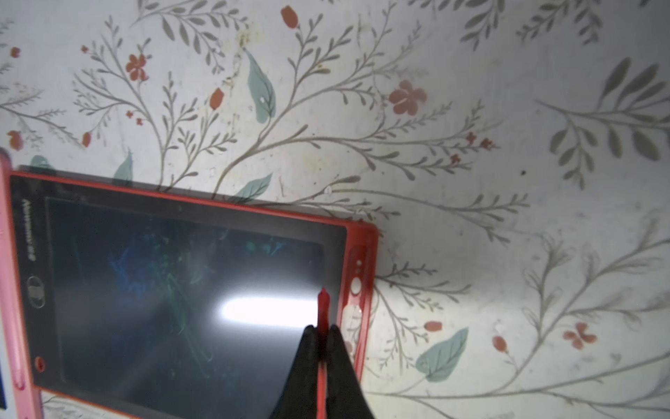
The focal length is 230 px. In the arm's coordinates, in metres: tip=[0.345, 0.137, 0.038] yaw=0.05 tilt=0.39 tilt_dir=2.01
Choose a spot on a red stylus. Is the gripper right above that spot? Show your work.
Red stylus: at (322, 304)
Spot straight below the gripper: (334, 305)
Offset right in the image ~ -0.002 m
Offset up in the image ~ 0.011 m
Image right, in the arm's axes = (cos(yaw), sin(yaw)) = (cos(0.05), sin(0.05)) = (0.999, 0.050)
Image up, in the arm's axes = (-sin(yaw), cos(yaw)) = (-0.050, 0.999)
Move = offset right * image right + offset up * image up = -0.002 * (0.999, 0.050) + 0.011 * (-0.050, 0.999) = (-0.003, 0.011) m
Goal = tip + move = (0.345, 0.137) + (-0.003, 0.011) = (0.342, 0.148) m
Length of the move = sqrt((-0.003)**2 + 0.011**2) = 0.011 m
Lined up (within 0.02 m)? 0.011 < 0.02, so yes
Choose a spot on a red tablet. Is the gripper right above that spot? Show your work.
Red tablet: at (144, 289)
Spot straight below the gripper: (334, 305)
Offset right in the image ~ -0.114 m
Offset up in the image ~ -0.001 m
Image right, in the arm's axes = (cos(yaw), sin(yaw)) = (cos(0.05), sin(0.05)) = (0.999, 0.050)
Image up, in the arm's axes = (-sin(yaw), cos(yaw)) = (-0.050, 0.999)
Move = offset right * image right + offset up * image up = -0.114 * (0.999, 0.050) + (-0.001) * (-0.050, 0.999) = (-0.114, -0.007) m
Goal = tip + move = (0.345, 0.137) + (-0.114, -0.007) = (0.231, 0.130) m
Length of the move = sqrt((-0.114)**2 + (-0.007)**2) = 0.114 m
Lined up (within 0.02 m)? 0.114 >= 0.02, so no
